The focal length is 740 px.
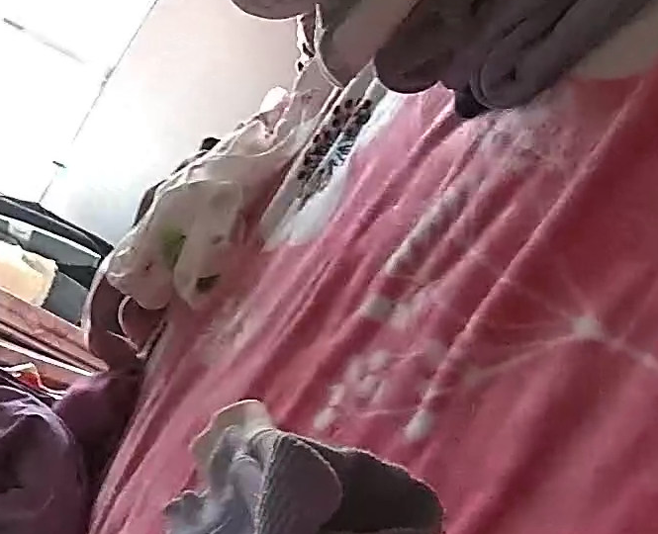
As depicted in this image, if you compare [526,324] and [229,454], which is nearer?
[526,324]

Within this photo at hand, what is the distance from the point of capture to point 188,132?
3512mm

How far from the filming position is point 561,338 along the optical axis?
24.3cm

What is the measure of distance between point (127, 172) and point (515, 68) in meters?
3.331

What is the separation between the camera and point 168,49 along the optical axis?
11.235 ft

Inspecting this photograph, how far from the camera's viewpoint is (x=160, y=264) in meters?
0.823

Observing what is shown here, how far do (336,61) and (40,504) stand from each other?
63.3 cm

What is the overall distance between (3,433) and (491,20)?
737mm

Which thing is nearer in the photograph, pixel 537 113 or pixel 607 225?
pixel 607 225

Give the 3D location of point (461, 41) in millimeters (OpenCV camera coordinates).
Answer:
(69, -118, 365)

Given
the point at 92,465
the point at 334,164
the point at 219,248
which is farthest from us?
the point at 92,465

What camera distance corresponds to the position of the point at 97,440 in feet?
2.925

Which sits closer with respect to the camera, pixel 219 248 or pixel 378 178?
pixel 378 178

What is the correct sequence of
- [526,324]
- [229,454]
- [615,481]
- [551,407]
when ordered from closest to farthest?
[615,481] < [551,407] < [526,324] < [229,454]

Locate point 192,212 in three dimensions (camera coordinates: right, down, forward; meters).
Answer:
(-0.149, -0.062, 0.803)

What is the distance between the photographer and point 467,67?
37.7 centimetres

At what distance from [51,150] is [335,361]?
3395mm

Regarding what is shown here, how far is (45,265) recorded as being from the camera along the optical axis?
9.467ft

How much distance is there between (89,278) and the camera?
3.037 metres

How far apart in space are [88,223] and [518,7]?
3.323 m

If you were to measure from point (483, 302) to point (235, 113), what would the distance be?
3366mm

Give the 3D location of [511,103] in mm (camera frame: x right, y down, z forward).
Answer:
(92, -84, 358)

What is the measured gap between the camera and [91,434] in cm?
89.0
